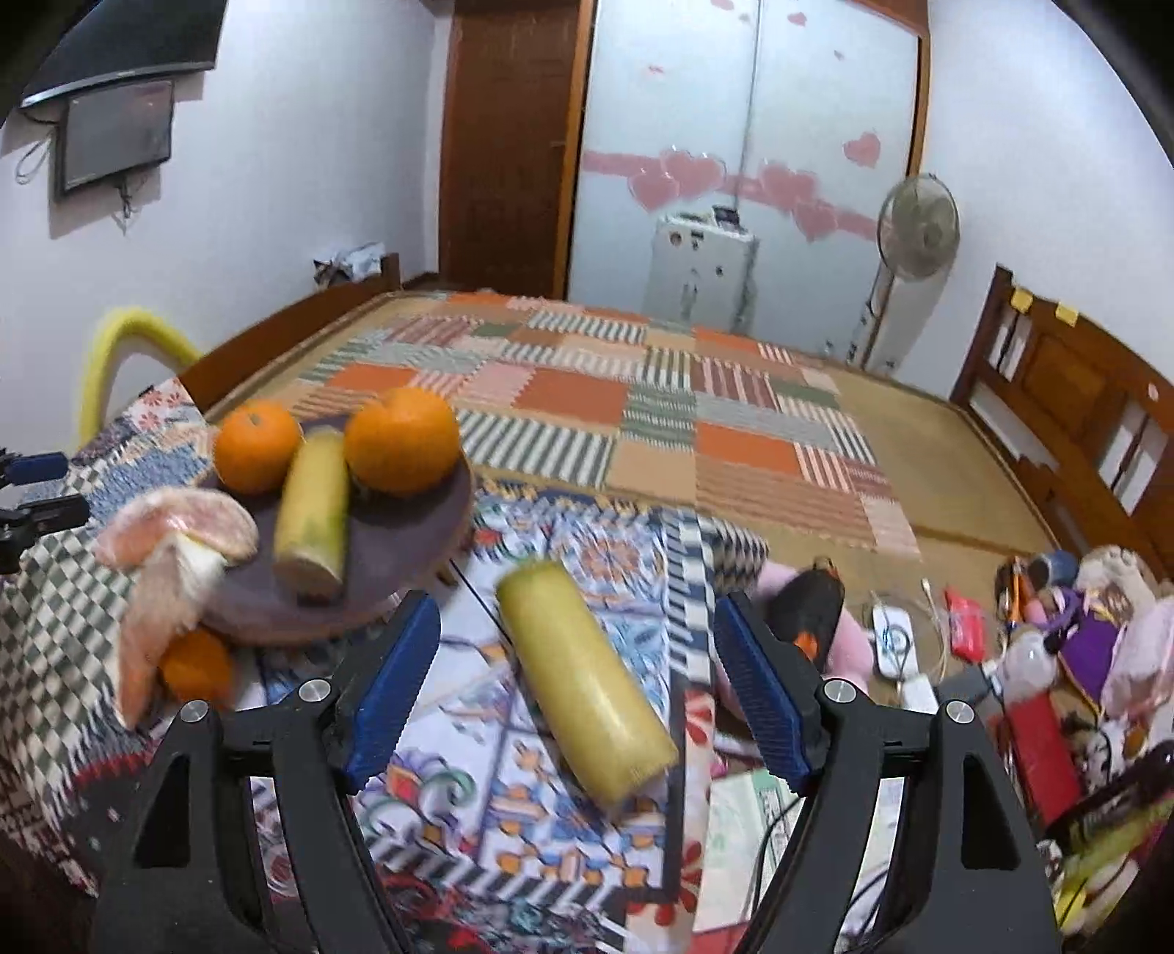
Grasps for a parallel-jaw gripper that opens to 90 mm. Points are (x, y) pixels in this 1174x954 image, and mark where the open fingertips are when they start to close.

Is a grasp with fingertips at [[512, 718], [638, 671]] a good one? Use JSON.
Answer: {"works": true}

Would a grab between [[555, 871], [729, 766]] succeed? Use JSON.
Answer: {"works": false, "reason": "slips"}

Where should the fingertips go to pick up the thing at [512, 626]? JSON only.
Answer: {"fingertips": [[509, 712], [635, 666]]}

